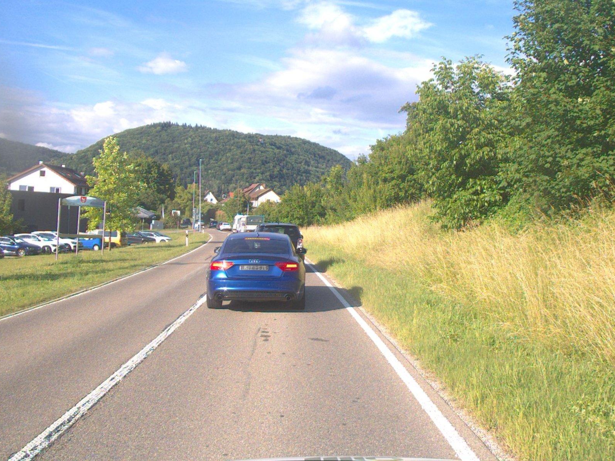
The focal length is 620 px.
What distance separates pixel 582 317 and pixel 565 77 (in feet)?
32.1

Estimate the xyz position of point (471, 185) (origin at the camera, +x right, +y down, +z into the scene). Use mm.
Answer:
(5931, -1562, 22368)

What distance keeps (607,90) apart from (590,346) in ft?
27.9

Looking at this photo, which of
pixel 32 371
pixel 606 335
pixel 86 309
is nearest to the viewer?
pixel 32 371

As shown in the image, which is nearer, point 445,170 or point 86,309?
point 86,309

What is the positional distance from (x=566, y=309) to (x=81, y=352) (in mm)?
6277

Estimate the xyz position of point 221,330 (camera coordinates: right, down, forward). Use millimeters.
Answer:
(-1259, 1411, 9164)

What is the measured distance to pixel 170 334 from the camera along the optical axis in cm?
880

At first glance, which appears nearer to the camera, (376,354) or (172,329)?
(376,354)

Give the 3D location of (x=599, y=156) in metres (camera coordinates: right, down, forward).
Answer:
(7.02, -1.69, 14.78)

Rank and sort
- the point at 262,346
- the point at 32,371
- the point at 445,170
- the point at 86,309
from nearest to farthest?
the point at 32,371 < the point at 262,346 < the point at 86,309 < the point at 445,170

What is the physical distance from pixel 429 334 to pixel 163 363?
3382mm

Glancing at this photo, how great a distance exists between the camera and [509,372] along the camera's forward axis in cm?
587

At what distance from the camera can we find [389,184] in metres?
51.1

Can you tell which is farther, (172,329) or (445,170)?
(445,170)

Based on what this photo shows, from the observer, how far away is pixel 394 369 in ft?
22.6

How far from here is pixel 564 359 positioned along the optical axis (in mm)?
6740

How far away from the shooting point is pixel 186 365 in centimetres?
681

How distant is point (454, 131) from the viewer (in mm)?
21143

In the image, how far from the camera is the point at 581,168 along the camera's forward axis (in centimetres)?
1453

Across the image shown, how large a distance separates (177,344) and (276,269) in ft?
10.1

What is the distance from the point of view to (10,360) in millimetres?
6897

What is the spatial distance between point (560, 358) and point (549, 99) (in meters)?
11.1
